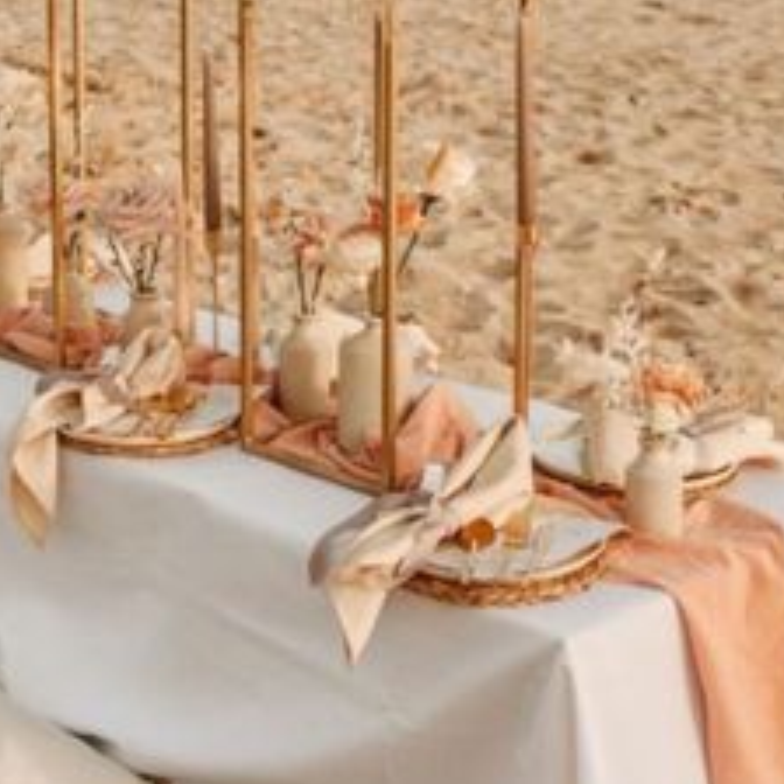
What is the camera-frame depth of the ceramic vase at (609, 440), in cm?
391.2
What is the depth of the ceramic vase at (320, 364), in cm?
420.7
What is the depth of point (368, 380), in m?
4.027
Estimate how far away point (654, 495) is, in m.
3.725
